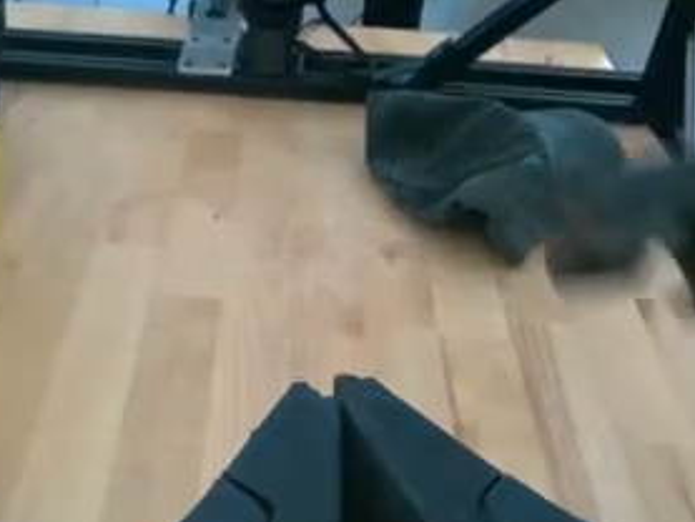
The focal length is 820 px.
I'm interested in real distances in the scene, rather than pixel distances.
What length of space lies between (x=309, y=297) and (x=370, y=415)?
1.501 ft

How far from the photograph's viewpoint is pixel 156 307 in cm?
52.3

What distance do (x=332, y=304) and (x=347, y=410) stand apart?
454 millimetres

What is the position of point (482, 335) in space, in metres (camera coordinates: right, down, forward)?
(0.085, 0.048, 0.541)

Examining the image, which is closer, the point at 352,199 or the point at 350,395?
the point at 350,395

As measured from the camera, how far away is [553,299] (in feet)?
1.896

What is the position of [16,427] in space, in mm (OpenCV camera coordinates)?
(-183, 93, 431)

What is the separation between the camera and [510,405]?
0.495 meters

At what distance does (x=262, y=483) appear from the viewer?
0.073 meters

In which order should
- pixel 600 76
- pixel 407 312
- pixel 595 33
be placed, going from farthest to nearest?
pixel 595 33 → pixel 600 76 → pixel 407 312

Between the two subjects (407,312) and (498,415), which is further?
(407,312)

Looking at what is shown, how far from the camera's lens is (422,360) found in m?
0.517

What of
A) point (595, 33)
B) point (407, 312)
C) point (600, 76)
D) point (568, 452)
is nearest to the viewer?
point (568, 452)

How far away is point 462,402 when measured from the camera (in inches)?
19.37

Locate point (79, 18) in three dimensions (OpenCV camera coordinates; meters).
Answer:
(-0.290, -0.261, 0.846)

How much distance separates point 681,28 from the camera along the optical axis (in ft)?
2.470

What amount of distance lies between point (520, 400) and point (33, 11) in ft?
2.189

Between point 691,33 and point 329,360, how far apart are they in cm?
47.3

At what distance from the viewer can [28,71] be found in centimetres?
73.9

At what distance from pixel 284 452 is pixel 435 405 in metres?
0.415

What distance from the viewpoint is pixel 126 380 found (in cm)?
47.0

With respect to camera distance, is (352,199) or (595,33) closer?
(352,199)
